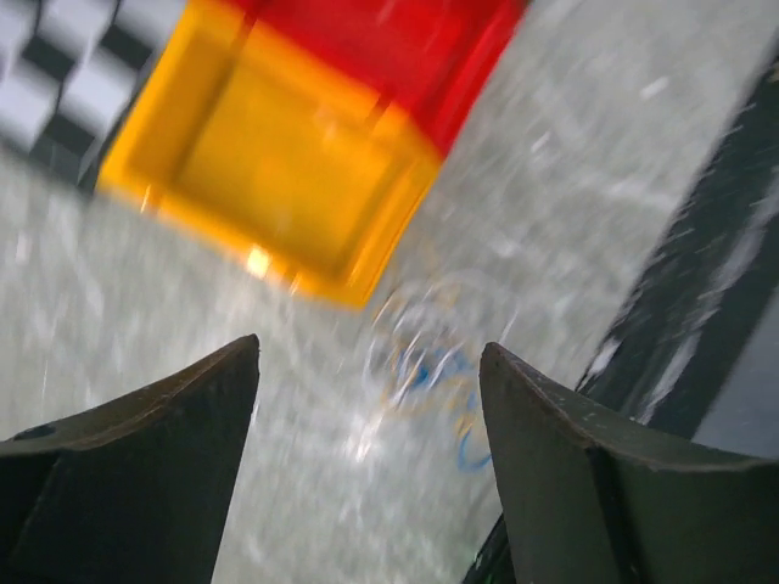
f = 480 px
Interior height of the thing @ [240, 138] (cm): 7.7
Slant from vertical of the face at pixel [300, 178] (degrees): 89
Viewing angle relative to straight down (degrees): 9
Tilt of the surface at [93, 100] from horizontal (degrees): 1
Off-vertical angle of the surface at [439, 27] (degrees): 87
